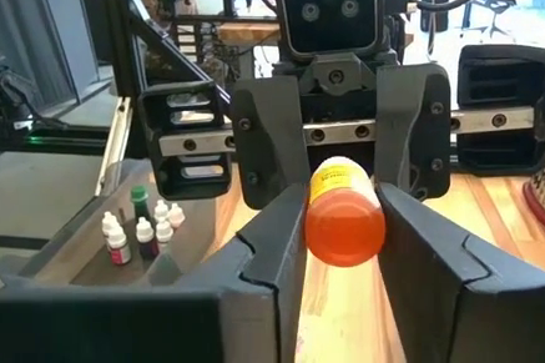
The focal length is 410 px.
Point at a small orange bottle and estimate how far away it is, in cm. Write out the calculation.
Pixel: (343, 225)
Edges: (307, 212), (381, 212)
Size in pixels = 381 - 307 = 74 px
Real size ≈ 1.6 cm
Depth = focal length × real size / size in pixels = 410 × 1.6 / 74 = 8.9 cm
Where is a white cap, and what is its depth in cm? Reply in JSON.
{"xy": [144, 226], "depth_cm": 44.8}
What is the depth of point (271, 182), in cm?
17.7
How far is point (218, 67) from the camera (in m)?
1.823
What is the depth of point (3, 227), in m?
1.844
